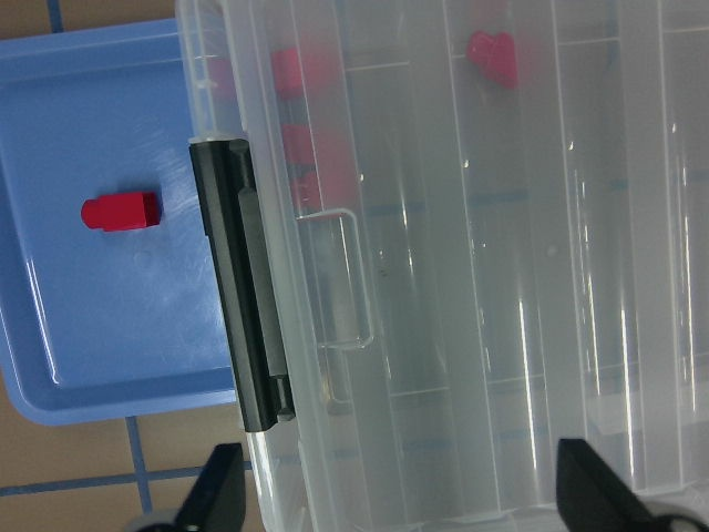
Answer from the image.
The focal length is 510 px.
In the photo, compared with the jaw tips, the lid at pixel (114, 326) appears higher.
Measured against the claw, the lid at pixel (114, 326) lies left.
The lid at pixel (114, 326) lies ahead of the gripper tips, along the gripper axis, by 0.317 m.
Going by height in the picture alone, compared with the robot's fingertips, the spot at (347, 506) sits lower.
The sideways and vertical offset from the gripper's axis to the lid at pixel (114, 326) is 0.242 m left and 0.033 m down.
